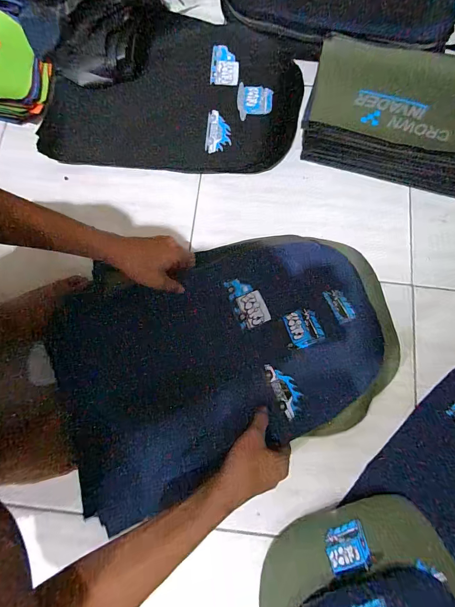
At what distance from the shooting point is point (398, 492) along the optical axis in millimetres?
504

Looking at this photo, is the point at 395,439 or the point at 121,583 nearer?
the point at 121,583

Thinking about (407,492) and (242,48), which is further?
(242,48)

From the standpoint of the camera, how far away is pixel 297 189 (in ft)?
1.841

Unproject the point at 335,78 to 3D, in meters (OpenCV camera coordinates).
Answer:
(0.196, -0.410, 0.507)

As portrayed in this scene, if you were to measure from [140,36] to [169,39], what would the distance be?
0.191 ft

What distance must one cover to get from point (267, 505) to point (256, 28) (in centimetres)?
84.7

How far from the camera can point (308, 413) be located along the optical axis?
19.42 inches

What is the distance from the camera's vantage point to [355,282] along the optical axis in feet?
1.749

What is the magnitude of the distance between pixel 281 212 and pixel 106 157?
354 mm

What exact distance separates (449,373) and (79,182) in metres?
0.738

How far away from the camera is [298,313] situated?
0.535m

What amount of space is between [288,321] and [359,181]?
30.2 centimetres

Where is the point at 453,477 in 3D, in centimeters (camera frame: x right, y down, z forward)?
(34.5, 25.6, 50.2)

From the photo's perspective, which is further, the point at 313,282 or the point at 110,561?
the point at 313,282

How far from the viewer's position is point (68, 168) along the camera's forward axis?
0.575 metres

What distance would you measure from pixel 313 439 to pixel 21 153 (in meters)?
0.728

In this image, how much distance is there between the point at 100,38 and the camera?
528 millimetres

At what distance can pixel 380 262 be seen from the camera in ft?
1.805

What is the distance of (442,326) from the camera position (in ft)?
1.749

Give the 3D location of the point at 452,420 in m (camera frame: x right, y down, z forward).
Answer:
(0.361, 0.180, 0.517)
